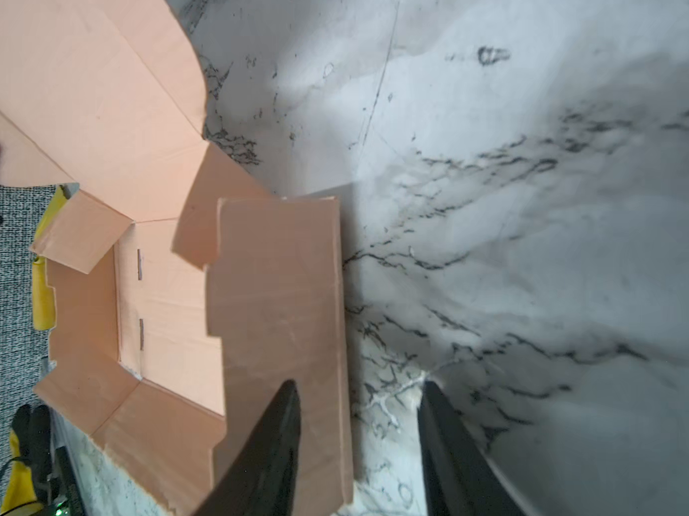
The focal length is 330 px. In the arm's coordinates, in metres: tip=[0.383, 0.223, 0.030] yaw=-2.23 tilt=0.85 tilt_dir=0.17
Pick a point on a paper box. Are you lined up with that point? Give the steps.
Paper box: at (44, 49)
Spot straight below the gripper: (398, 384)
Error right in the picture ≈ -0.105 m
Error up in the picture ≈ 0.107 m
Picture right, in the arm's axes = (cos(yaw), sin(yaw)) = (cos(-2.23), sin(-2.23)) = (-0.612, -0.790)
Picture up, in the arm's axes = (-sin(yaw), cos(yaw)) = (0.790, -0.612)
Move = error right * picture right + error up * picture up = -0.105 * (-0.612, -0.790) + 0.107 * (0.790, -0.612) = (0.149, 0.017) m
Goal = tip + move = (0.383, 0.223) + (0.149, 0.017) = (0.532, 0.240) m
Length of the move = sqrt(0.149^2 + 0.017^2) = 0.150 m
Lined up (within 0.02 m)? 0.150 >= 0.02, so no
